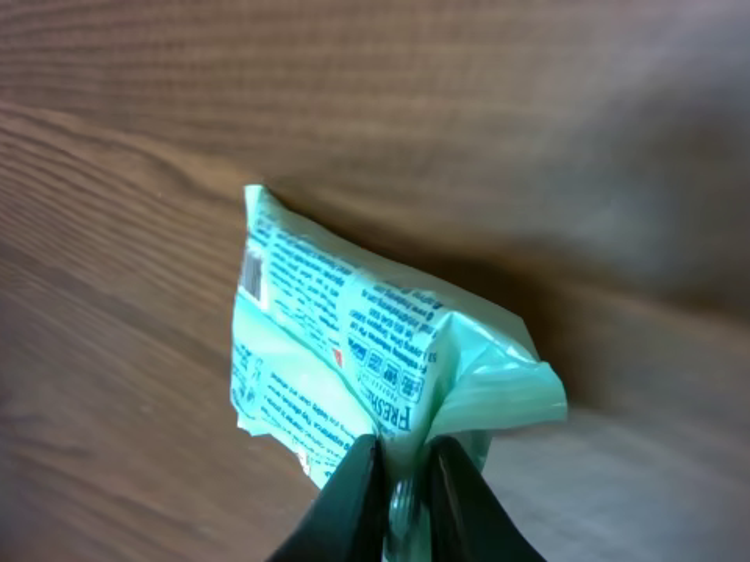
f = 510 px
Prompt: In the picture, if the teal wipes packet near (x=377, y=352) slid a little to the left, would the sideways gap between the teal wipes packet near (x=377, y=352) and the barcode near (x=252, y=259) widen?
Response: no

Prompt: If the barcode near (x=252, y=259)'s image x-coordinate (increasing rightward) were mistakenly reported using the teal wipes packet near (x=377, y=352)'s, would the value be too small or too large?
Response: too large

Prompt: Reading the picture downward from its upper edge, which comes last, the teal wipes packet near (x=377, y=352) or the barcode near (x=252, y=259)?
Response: the teal wipes packet

